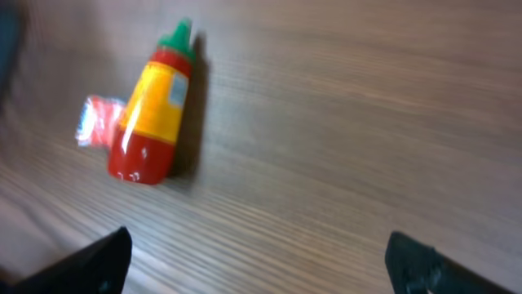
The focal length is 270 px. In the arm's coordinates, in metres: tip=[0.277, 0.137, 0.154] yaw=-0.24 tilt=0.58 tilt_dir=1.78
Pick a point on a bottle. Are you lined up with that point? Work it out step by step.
Bottle: pixel (148, 127)
Going straight down, the gripper lands at: (307, 197)
Error right in the picture ≈ -0.147 m
Error up in the picture ≈ 0.067 m
Picture right, in the arm's axes = (cos(yaw), sin(yaw)) = (cos(-0.24), sin(-0.24)) = (0.971, -0.238)
Picture up, in the arm's axes = (-sin(yaw), cos(yaw)) = (0.238, 0.971)
Move = error right × picture right + error up × picture up = -0.147 × (0.971, -0.238) + 0.067 × (0.238, 0.971) = (-0.127, 0.100) m
Goal = tip + move = (0.277, 0.137) + (-0.127, 0.100) = (0.150, 0.237) m
Length of the move = √((-0.127)² + 0.100²) = 0.162 m
Lined up (within 0.02 m)? 0.162 ≥ 0.02, so no
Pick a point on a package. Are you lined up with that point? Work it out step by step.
Package: pixel (102, 110)
Going straight down, the gripper lands at: (307, 197)
Error right in the picture ≈ -0.233 m
Error up in the picture ≈ 0.094 m
Picture right, in the arm's axes = (cos(yaw), sin(yaw)) = (cos(-0.24), sin(-0.24)) = (0.971, -0.238)
Picture up, in the arm's axes = (-sin(yaw), cos(yaw)) = (0.238, 0.971)
Move = error right × picture right + error up × picture up = -0.233 × (0.971, -0.238) + 0.094 × (0.238, 0.971) = (-0.204, 0.147) m
Goal = tip + move = (0.277, 0.137) + (-0.204, 0.147) = (0.073, 0.284) m
Length of the move = √((-0.204)² + 0.147²) = 0.251 m
Lined up (within 0.02 m)? 0.251 ≥ 0.02, so no
